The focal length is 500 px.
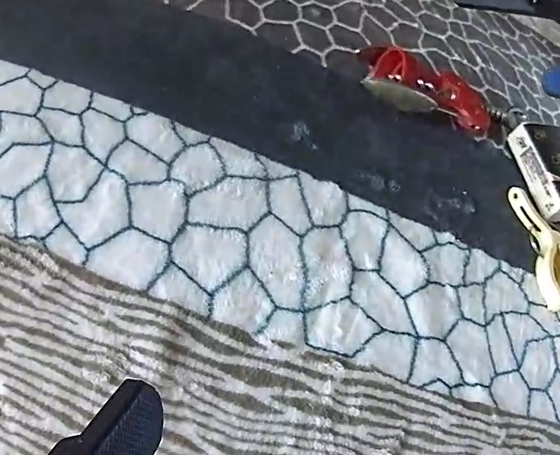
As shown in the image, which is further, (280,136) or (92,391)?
(280,136)

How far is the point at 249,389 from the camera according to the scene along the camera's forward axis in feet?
0.660

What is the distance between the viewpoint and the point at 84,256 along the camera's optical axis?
20.8 cm

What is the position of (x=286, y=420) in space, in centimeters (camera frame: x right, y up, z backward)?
(0.1, -8.1, -19.8)

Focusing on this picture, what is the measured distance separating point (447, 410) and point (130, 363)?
14.9cm

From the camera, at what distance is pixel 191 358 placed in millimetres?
200

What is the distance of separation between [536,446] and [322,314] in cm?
13.9

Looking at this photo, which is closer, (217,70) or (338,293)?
(338,293)

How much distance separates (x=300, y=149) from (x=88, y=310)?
14.3 centimetres

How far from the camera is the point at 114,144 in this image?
23.9cm

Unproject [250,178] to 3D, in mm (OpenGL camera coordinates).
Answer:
(-15, 25, -253)

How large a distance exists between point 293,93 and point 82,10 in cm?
14.8

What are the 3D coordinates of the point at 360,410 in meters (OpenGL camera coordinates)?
(0.034, -0.082, -0.209)

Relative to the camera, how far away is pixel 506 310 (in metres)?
0.261

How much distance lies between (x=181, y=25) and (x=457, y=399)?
0.272m

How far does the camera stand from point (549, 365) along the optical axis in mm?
251

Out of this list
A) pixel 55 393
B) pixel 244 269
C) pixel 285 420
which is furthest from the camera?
pixel 244 269

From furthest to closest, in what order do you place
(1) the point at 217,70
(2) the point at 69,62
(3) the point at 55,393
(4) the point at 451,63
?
1. (4) the point at 451,63
2. (1) the point at 217,70
3. (2) the point at 69,62
4. (3) the point at 55,393

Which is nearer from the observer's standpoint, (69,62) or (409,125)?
(69,62)

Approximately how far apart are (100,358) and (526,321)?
229 mm

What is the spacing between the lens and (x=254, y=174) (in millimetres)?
255

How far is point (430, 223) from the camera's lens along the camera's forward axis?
0.276 metres

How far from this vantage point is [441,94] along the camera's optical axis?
12.49 inches
